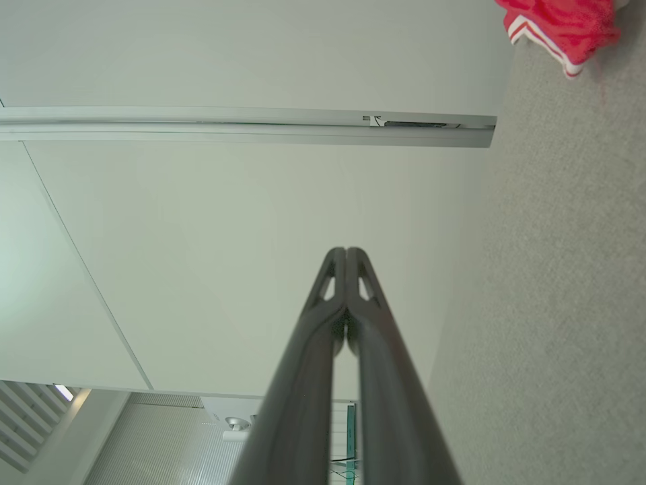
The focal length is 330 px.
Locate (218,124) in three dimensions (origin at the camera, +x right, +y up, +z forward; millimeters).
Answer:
(-217, 246, 699)

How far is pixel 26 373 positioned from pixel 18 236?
2.504ft

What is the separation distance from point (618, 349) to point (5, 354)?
71.60 inches

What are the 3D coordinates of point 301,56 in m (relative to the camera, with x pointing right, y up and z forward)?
(-0.040, 0.338, 0.596)

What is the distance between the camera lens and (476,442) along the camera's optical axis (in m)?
0.341

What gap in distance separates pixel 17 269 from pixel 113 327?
1.032 ft

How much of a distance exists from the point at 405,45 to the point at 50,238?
3.325 feet

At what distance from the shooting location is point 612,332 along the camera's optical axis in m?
0.166

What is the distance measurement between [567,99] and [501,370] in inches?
9.10

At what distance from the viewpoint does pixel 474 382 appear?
1.171 feet

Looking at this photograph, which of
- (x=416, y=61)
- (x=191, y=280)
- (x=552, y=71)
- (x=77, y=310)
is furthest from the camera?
(x=77, y=310)

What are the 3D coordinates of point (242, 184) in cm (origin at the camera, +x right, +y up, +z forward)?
(-18.3, 13.2, 76.9)

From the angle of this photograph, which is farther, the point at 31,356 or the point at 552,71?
the point at 31,356

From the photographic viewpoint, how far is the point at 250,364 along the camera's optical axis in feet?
3.909

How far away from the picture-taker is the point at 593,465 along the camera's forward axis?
6.88 inches

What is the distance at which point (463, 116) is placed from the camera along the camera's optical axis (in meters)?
0.630

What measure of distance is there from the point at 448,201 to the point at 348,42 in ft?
1.286

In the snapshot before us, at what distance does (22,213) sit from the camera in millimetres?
888

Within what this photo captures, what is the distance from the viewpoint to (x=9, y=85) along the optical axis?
68.3 cm

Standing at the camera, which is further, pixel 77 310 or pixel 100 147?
pixel 77 310

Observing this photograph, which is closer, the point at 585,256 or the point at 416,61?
the point at 585,256

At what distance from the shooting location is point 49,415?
227.6 cm

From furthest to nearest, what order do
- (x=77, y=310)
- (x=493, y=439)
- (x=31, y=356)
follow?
(x=31, y=356) > (x=77, y=310) > (x=493, y=439)
